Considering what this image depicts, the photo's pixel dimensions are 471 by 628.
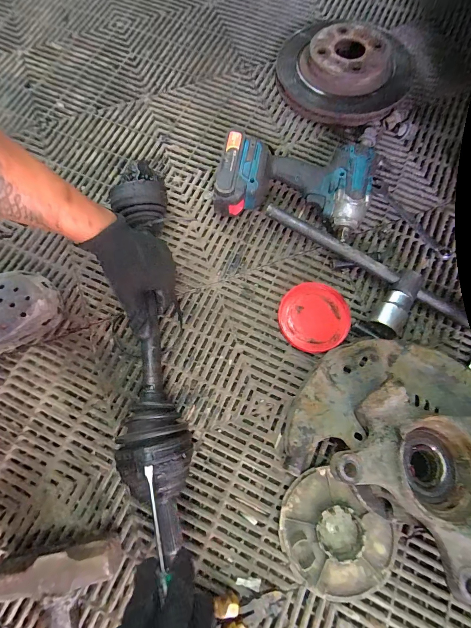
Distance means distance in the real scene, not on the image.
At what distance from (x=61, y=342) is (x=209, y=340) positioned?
0.721 ft

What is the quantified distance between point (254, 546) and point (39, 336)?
40.8 centimetres

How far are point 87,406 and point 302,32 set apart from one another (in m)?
0.754

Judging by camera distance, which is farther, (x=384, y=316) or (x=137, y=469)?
(x=384, y=316)

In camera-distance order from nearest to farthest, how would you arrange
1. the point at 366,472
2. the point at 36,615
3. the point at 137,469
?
the point at 366,472 → the point at 137,469 → the point at 36,615

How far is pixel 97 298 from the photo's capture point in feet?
1.539

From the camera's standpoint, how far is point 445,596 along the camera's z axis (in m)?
0.354

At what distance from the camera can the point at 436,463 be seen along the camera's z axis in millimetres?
320

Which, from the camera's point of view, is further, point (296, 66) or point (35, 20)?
point (35, 20)

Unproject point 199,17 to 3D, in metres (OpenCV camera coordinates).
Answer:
(-0.071, -0.588, 0.605)

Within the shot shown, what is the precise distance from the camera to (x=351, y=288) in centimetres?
46.6

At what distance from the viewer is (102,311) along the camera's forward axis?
18.25 inches

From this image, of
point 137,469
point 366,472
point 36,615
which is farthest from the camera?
point 36,615

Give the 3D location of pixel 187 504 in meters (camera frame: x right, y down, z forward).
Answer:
(-0.062, 0.245, 0.393)

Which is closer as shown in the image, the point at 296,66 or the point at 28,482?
the point at 28,482

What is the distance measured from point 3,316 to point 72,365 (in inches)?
4.31

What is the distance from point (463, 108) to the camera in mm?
543

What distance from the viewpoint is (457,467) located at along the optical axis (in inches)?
12.42

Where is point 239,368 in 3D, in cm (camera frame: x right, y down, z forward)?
(0.5, 7.9, 44.1)

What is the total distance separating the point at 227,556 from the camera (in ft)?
1.227

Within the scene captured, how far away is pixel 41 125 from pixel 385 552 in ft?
2.756

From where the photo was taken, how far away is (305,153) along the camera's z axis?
0.530 m

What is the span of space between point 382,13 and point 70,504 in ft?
3.288
